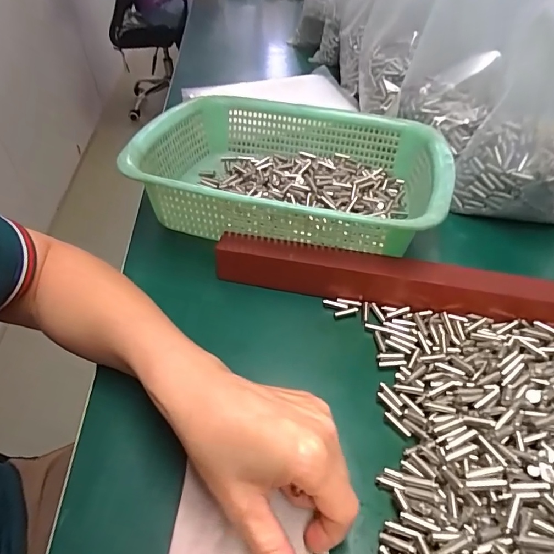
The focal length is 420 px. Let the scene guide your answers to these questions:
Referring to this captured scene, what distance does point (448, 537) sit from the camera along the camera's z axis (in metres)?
0.221

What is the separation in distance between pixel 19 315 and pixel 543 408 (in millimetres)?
379

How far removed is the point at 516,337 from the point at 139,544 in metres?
0.298

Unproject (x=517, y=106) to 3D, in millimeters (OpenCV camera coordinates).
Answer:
(277, -196, 482)

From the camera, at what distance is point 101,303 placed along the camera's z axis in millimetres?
289

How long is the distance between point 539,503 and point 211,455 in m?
0.181

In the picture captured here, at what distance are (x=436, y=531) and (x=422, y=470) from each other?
0.037 metres

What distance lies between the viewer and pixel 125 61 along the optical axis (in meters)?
2.076

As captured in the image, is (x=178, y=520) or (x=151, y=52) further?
(x=151, y=52)

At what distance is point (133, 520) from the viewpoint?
239 mm

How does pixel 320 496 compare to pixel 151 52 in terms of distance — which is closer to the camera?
pixel 320 496

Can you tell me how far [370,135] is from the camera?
49.0 centimetres

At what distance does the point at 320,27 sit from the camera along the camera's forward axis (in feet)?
2.682

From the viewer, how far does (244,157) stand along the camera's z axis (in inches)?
20.94

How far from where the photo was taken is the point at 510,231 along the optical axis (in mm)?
454

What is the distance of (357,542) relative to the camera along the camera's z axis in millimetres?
246

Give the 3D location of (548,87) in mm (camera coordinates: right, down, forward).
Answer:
(293, -204, 452)

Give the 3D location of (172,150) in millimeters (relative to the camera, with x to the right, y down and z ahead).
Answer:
(-114, -138, 457)

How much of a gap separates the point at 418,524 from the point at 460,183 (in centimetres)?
34.8

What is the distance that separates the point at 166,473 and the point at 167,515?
2.4 centimetres

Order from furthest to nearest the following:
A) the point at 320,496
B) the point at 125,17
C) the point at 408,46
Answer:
the point at 125,17
the point at 408,46
the point at 320,496

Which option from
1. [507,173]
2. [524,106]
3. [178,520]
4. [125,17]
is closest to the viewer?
[178,520]

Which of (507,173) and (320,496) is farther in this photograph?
(507,173)
